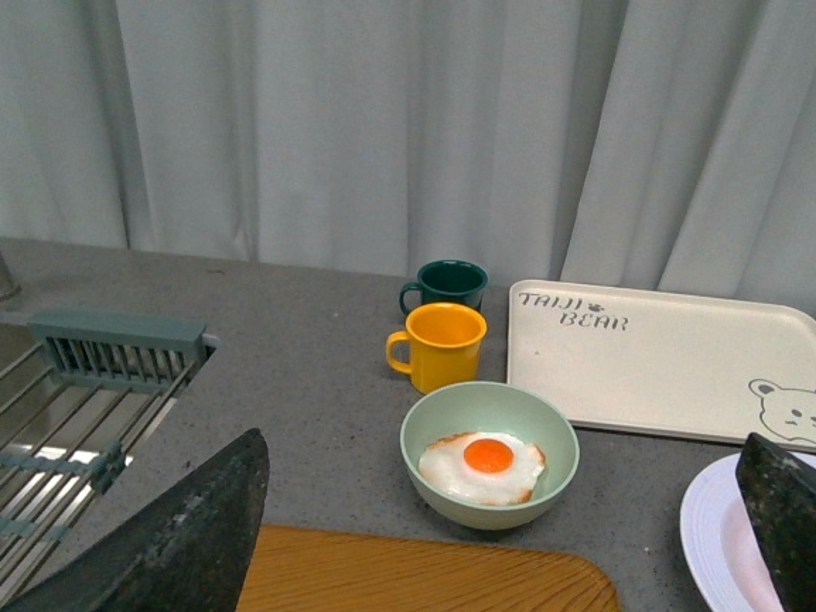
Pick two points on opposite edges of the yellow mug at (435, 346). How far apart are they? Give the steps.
Actual size ≈ 8.8 cm
Endpoints: (389, 336), (478, 356)
Apparent size = √((478 - 389)² + (356 - 336)²) = 91 px
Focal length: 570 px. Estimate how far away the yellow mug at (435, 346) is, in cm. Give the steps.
Distance from the camera = focal length · actual size / apparent size = 570 · 8.8 / 91 = 55.1 cm
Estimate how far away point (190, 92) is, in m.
0.656
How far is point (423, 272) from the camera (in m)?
0.627
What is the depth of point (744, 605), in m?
0.353
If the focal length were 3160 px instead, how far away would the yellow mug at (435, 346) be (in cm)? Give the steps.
Distance from the camera = focal length · actual size / apparent size = 3160 · 8.8 / 91 = 305.6 cm
